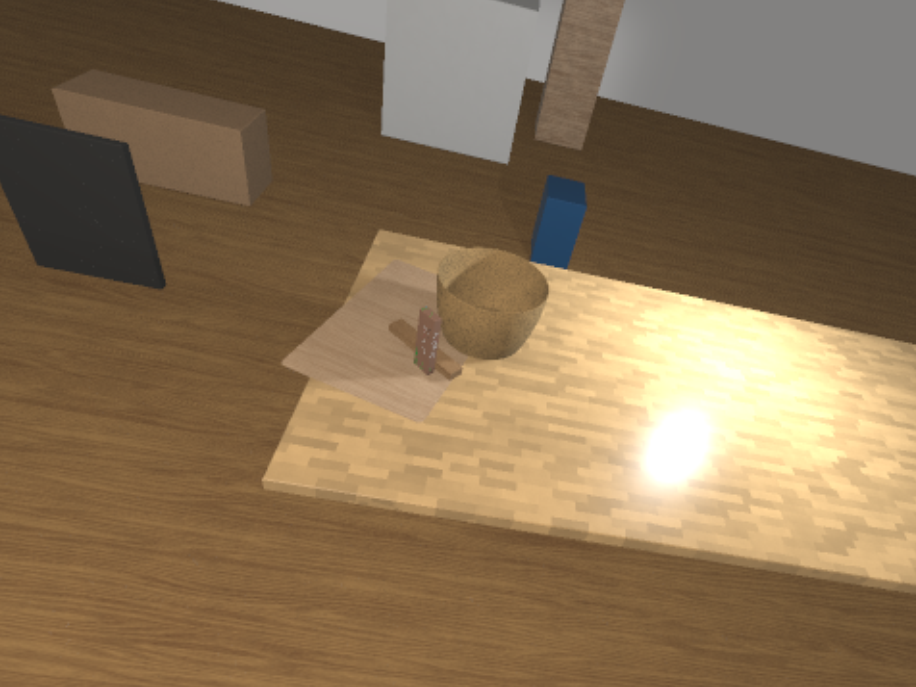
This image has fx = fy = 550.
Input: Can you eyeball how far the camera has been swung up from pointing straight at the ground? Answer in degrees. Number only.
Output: 50
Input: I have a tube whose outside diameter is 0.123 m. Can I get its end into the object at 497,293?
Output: Yes
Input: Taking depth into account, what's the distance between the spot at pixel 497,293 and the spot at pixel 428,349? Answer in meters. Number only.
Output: 0.291
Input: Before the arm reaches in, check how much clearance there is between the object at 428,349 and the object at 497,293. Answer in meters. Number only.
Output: 0.058
